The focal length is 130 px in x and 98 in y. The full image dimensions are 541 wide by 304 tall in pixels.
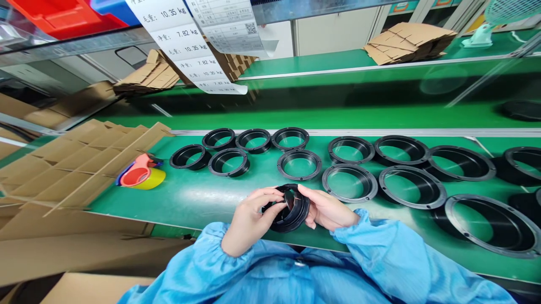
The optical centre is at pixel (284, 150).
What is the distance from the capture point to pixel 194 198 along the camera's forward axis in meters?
0.41

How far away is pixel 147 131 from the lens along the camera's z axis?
1.715 ft

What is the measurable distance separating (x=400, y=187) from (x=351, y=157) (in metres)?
0.15

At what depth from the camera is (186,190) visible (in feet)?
1.41

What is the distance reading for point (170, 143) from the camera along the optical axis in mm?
598

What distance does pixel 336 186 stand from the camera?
0.36 metres

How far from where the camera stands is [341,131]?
0.51 meters

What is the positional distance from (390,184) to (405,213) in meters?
0.08

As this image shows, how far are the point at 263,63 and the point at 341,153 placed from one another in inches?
54.09

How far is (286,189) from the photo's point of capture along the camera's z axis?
0.29 meters

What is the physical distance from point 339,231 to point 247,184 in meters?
0.28

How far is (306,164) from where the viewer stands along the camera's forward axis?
423mm

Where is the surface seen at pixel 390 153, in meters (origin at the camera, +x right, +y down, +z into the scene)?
(0.313, 0.010, 0.400)

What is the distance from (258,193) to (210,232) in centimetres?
11.7

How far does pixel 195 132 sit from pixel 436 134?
0.91 meters

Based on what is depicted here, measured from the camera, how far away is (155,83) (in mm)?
1010

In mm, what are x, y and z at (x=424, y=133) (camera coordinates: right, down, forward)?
(444, -72, 431)

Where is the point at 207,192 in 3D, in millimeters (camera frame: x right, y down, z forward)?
(-238, 171, 411)
